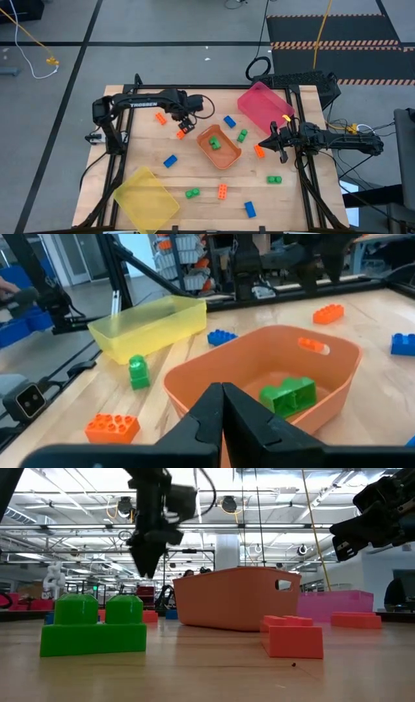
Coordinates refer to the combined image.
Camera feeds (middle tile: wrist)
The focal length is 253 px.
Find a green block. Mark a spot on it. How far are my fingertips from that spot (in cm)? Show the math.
Where the fingertips would meet: at (220, 391), depth: about 10.9 cm
Green block: at (287, 397), depth: about 29.6 cm
Forward = object depth - fingertip depth = 29.6 - 10.9 = 18.7 cm
Right of the fingertips: about 9.8 cm
Down from the fingertips: about 3.9 cm
Straight-line distance = sqrt(forward^2 + right^2 + down^2) = sqrt(18.7^2 + 9.8^2 + 3.9^2) = 21.5 cm
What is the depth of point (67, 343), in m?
3.230
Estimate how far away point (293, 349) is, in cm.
35.9
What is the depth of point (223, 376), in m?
0.374
